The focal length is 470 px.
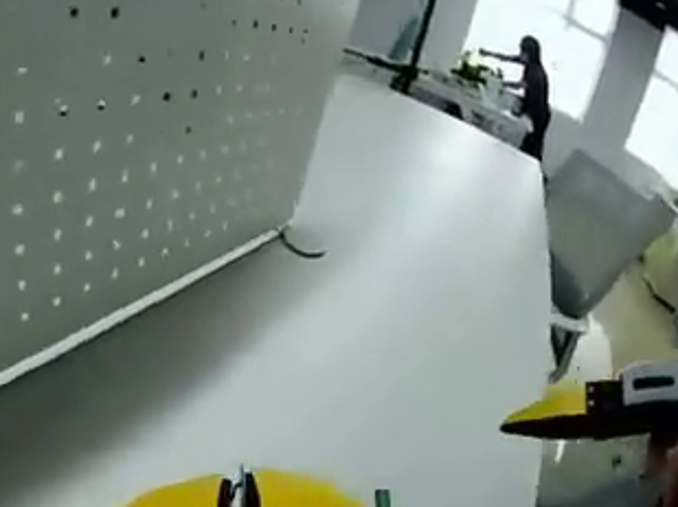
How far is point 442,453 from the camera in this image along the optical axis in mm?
341

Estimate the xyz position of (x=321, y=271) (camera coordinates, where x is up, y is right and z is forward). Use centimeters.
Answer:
(-1.9, -1.9, 49.9)

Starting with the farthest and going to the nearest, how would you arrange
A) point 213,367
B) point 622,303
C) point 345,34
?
point 622,303, point 345,34, point 213,367

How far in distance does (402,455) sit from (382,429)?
0.089 ft

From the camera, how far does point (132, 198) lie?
0.281 metres

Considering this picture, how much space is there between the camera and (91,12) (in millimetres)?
180

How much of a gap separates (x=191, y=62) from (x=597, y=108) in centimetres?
556.8

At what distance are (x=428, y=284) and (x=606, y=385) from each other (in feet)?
1.134

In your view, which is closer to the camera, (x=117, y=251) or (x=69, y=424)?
(x=69, y=424)

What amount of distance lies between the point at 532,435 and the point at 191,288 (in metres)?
0.303

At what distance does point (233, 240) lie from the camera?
44.2 centimetres

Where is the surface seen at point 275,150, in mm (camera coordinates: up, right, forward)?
(97, -58, 427)

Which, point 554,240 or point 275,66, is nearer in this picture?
point 275,66

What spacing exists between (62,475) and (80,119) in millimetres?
204

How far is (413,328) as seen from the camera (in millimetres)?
470

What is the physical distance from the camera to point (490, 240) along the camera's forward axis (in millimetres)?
768

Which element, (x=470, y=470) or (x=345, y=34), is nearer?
(x=470, y=470)

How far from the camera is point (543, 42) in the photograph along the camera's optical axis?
451.1cm

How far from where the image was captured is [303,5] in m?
0.344

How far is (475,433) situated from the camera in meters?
0.370

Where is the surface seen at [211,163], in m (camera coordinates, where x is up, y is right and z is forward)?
(0.070, -0.096, 0.344)

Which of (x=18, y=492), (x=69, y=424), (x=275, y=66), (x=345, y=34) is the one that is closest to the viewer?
(x=18, y=492)

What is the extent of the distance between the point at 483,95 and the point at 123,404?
11.270ft
